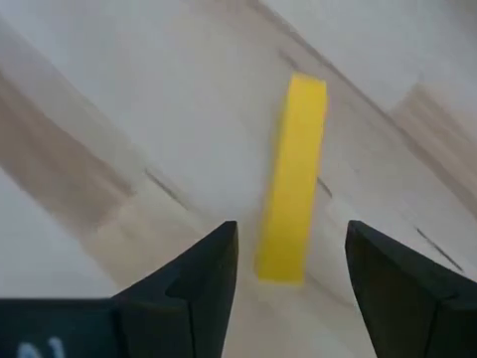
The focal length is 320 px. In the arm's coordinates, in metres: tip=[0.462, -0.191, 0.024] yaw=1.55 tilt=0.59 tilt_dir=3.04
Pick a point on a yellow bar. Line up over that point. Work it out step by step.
Yellow bar: pixel (294, 179)
Spot straight below the gripper: (294, 234)
Gap right in the image ~ 0.000 m
Gap up in the image ~ 0.019 m
Image right, in the arm's axes = (cos(yaw), sin(yaw)) = (cos(1.55), sin(1.55)) = (0.021, 1.000)
Image up, in the arm's axes = (-sin(yaw), cos(yaw)) = (-1.000, 0.021)
Move = gap right * image right + gap up * image up = 0.000 * (0.021, 1.000) + 0.019 * (-1.000, 0.021) = (-0.019, 0.000) m
Goal = tip + move = (0.462, -0.191) + (-0.019, 0.000) = (0.443, -0.191) m
Length of the move = sqrt((-0.019)**2 + 0.000**2) = 0.019 m
Lined up to begin with (within 0.02 m)? 0.019 < 0.02, so yes
